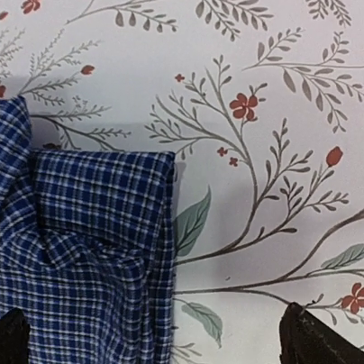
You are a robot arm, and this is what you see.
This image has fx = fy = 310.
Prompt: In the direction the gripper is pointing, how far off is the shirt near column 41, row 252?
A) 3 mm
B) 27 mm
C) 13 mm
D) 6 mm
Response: B

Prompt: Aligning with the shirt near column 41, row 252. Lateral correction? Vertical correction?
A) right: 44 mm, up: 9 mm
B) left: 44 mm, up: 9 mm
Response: B

